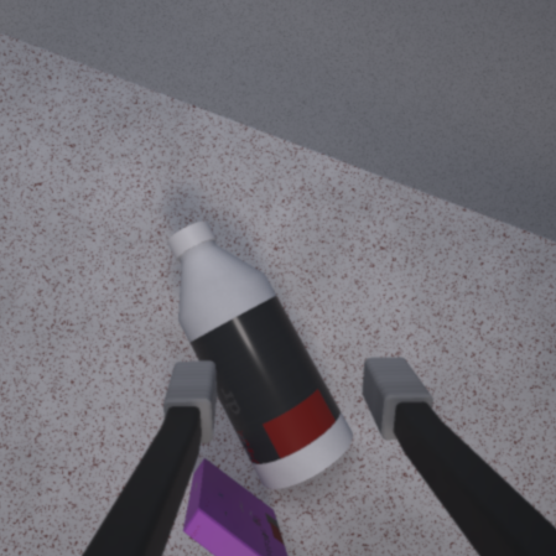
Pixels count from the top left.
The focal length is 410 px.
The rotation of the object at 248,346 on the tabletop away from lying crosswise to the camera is 61 degrees.
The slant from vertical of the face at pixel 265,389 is 82 degrees.
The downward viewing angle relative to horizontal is 79 degrees.
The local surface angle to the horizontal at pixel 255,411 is 28 degrees.
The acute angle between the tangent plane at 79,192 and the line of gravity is 90 degrees.
